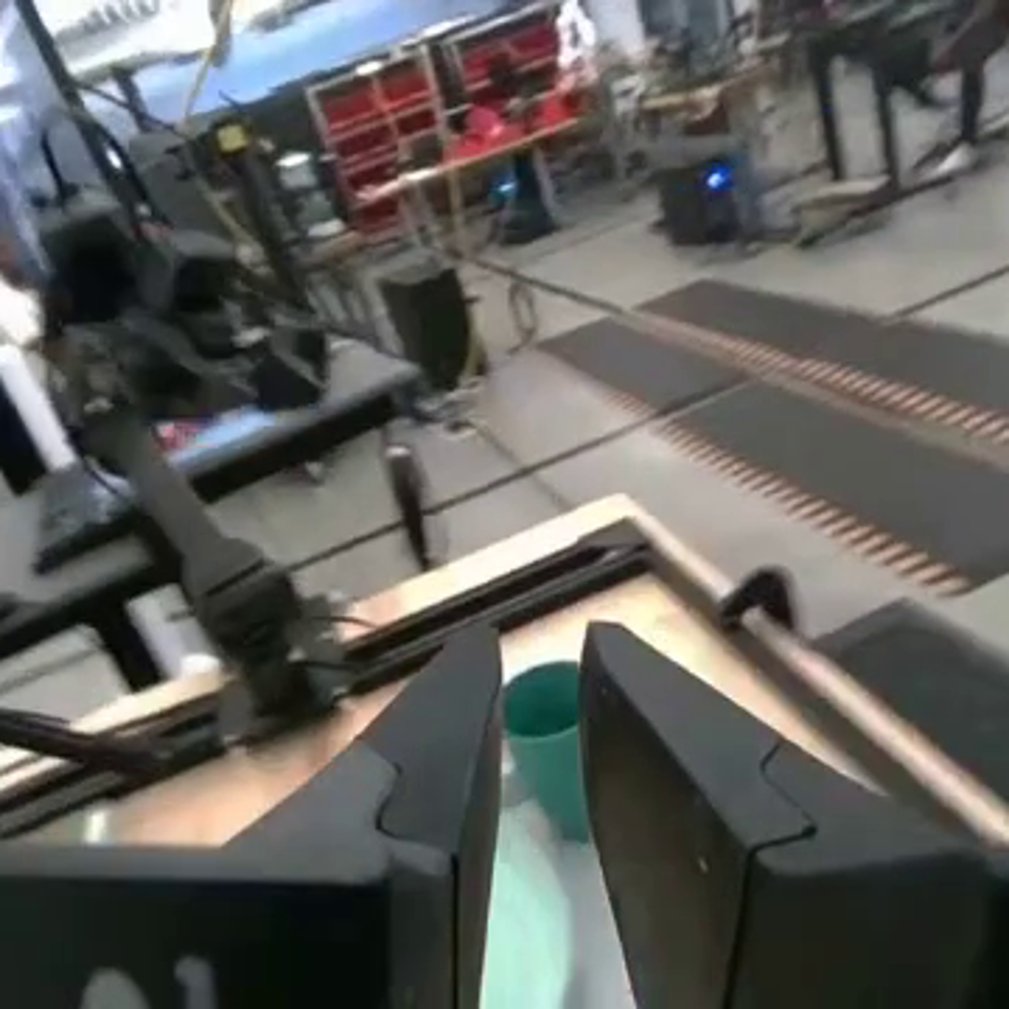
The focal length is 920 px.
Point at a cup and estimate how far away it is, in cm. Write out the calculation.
Location: (539, 702)
Edge pixels: (539, 666), (549, 820)
Apparent size = sqrt((549 - 539)**2 + (820 - 666)**2) = 154 px
Physical size ~ 10.1 cm
Distance from the camera = focal length * physical size / apparent size = 920 * 10.1 / 154 = 60.3 cm
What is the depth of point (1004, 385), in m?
3.06
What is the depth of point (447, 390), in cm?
469.7
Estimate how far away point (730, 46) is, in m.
5.33
